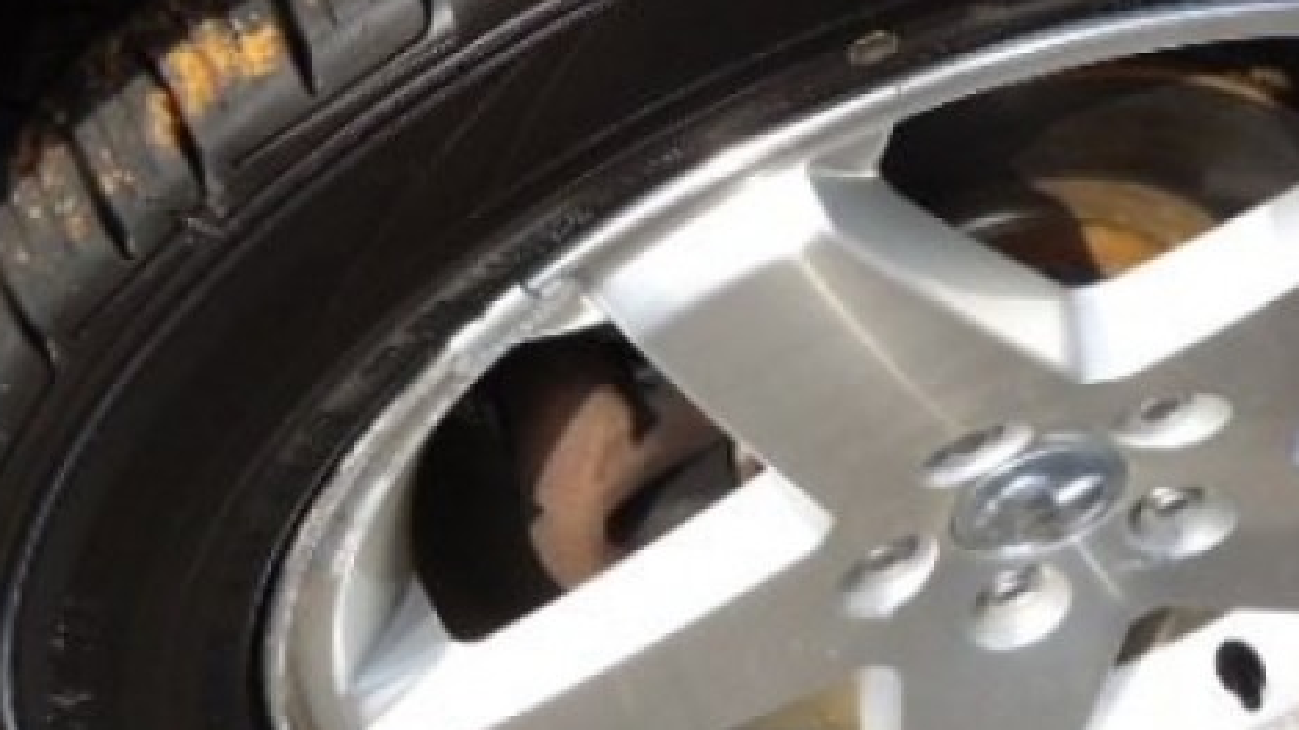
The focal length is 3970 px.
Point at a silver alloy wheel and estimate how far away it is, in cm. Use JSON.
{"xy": [1018, 482], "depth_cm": 129.6}
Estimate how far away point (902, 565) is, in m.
1.31
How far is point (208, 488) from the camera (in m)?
1.15
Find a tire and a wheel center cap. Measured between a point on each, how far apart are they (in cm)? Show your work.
Tire: at (902, 51), depth ≈ 113.4 cm
Wheel center cap: at (1040, 496), depth ≈ 130.6 cm
Offset across the image ≈ 15.2 cm
Depth offset = 130.6 - 113.4 = 17.2 cm
Total distance = √(offset across the image² + depth offset²) = √(15.2² + 17.2²) = 23.0 cm
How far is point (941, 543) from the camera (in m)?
1.30
